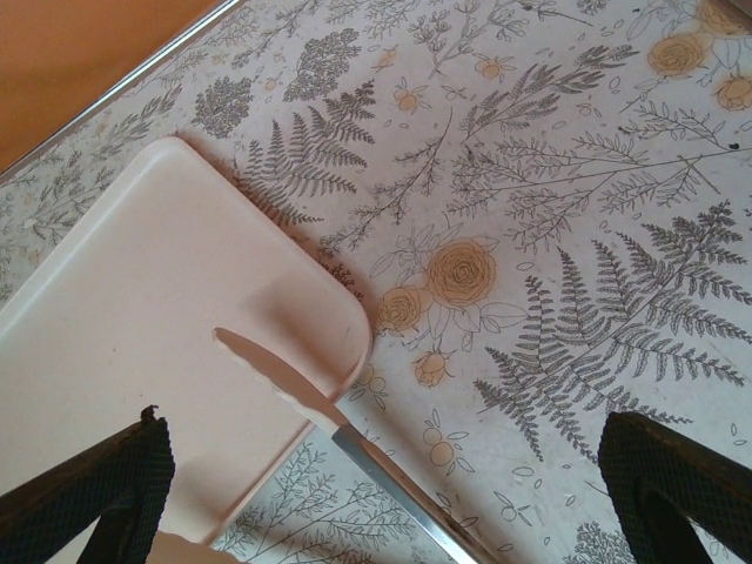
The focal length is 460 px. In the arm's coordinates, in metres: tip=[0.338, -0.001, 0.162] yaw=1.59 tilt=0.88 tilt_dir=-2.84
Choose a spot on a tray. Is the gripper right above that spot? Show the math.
Tray: at (140, 294)
Where the gripper would land: (484, 450)
Offset right in the picture ≈ -0.238 m
Offset up in the picture ≈ 0.113 m
Picture right, in the arm's axes = (cos(yaw), sin(yaw)) = (cos(1.59), sin(1.59)) = (-0.019, 1.000)
Picture up, in the arm's axes = (-sin(yaw), cos(yaw)) = (-1.000, -0.019)
Move = offset right × picture right + offset up × picture up = -0.238 × (-0.019, 1.000) + 0.113 × (-1.000, -0.019) = (-0.108, -0.240) m
Target = tip + move = (0.338, -0.001) + (-0.108, -0.240) = (0.230, -0.241) m
Length of the move = √((-0.108)² + (-0.240)²) = 0.263 m
Lined up (within 0.02 m)? 0.263 ≥ 0.02, so no
